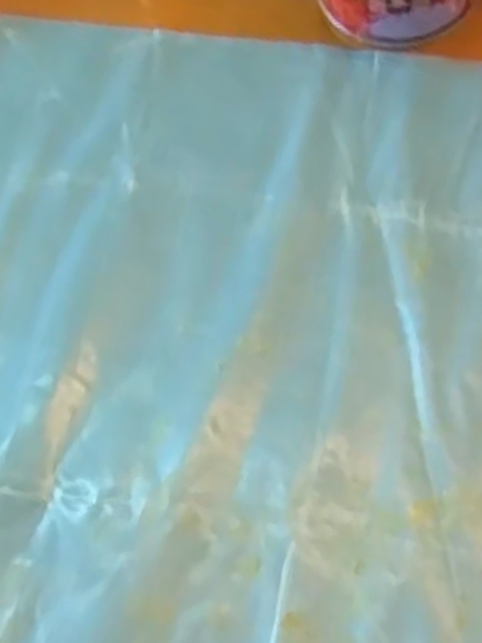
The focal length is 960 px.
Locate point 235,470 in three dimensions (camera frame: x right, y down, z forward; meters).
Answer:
(-0.002, 0.047, 0.302)

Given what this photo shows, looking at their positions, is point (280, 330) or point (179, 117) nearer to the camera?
point (280, 330)

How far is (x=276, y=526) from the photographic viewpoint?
0.295m

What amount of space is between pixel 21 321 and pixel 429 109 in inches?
6.39

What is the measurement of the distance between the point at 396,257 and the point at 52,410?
0.126 metres

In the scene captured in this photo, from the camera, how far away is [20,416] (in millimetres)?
321

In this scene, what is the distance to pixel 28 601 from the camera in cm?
29.8

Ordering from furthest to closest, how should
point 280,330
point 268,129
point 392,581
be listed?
point 268,129, point 280,330, point 392,581

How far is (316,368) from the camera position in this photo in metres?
0.314

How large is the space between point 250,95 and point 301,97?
0.019 metres

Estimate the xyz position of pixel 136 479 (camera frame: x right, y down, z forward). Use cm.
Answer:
(-3.3, 5.0, 30.7)

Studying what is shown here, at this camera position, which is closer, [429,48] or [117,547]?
[117,547]

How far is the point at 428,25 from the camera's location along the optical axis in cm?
34.9

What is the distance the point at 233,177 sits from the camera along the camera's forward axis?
348 millimetres

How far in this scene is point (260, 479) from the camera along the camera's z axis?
0.301 meters

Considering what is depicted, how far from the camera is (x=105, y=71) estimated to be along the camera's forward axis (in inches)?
14.68

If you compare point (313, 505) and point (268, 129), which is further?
point (268, 129)

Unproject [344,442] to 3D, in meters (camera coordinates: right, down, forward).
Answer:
(0.033, 0.039, 0.304)

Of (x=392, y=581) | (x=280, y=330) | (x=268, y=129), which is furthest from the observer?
(x=268, y=129)

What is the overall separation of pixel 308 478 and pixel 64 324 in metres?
0.099

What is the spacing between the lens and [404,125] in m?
0.346

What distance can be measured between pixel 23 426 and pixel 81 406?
0.020 meters

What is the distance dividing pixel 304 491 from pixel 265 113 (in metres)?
0.142
